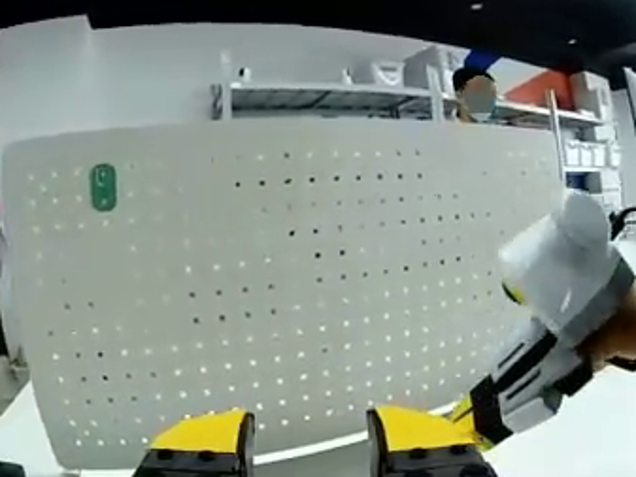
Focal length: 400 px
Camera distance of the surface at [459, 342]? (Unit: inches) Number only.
18.7

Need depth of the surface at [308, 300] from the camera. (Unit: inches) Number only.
16.1

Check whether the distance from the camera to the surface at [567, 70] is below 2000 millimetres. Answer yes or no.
No.

